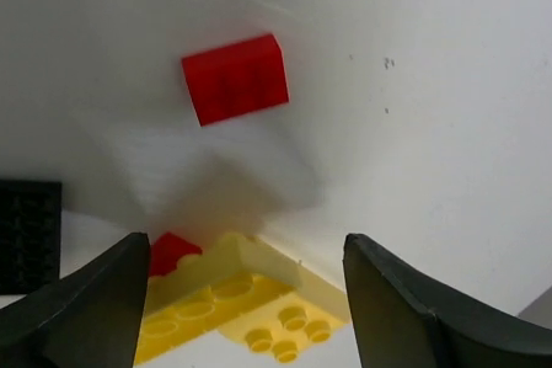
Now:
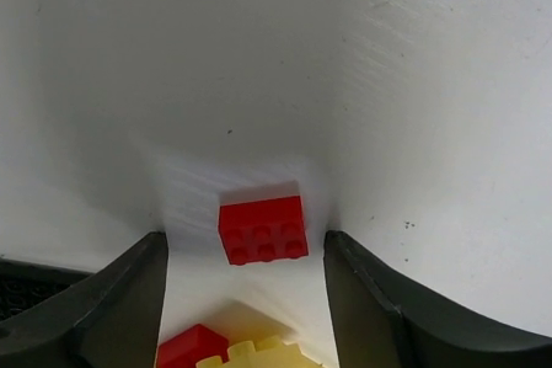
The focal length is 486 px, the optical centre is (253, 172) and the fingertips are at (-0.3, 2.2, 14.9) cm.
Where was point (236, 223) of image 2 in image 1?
[205, 69]
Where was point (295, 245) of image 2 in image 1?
[275, 91]
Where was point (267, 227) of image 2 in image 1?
[240, 74]
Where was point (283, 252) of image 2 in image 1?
[261, 102]
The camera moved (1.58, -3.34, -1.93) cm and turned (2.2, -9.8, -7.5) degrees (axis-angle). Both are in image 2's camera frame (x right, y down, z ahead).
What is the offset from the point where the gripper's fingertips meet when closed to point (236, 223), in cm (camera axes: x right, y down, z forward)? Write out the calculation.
In image 1: (205, 69)
Lens distortion: small
With the camera's turn undone = (205, 69) rotated by (-2.2, 9.8, 7.5) degrees = (301, 88)
Parallax in y = 88 - 223 = -135 px
Pixels from centre = 88 - 172 = -84 px
Depth = (focal length · move down - pixels from centre · move ahead) / parallax = (486 · (-3.34) - (-84) · (-1.93)) / (-135) = (-1623.24 - 162.12) / (-135) = -1785.36 / (-135) = 13.2 cm
Right of the camera = (x - centre x) · depth / focal length = (236 - 253) · 13.2 / 486 = -0.5 cm
Down from the camera = (y - centre y) · depth / focal length = (223 - 172) · 13.2 / 486 = 1.4 cm
Offset = (right, down, depth) - fingertips = (-0.5, 1.4, 13.2) - (-0.3, 2.2, 14.9) = (-0.2, -0.8, -1.7) cm
Between the fingers? maybe
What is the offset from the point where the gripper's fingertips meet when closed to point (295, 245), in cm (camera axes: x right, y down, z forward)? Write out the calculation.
In image 1: (275, 91)
Lens distortion: small
With the camera's turn undone = (275, 91) rotated by (-2.2, 9.8, 7.5) degrees = (369, 117)
Parallax in y = 117 - 245 = -128 px
Pixels from centre = 117 - 172 = -55 px
Depth = (focal length · move down - pixels from centre · move ahead) / parallax = (486 · (-3.34) - (-55) · (-1.93)) / (-128) = (-1623.24 - 106.15) / (-128) = -1729.39 / (-128) = 13.5 cm
Right of the camera = (x - centre x) · depth / focal length = (295 - 253) · 13.5 / 486 = 1.2 cm
Down from the camera = (y - centre y) · depth / focal length = (245 - 172) · 13.5 / 486 = 2.0 cm
Offset = (right, down, depth) - fingertips = (1.2, 2.0, 13.5) - (-0.3, 2.2, 14.9) = (1.5, -0.2, -1.4) cm
Between the fingers? maybe
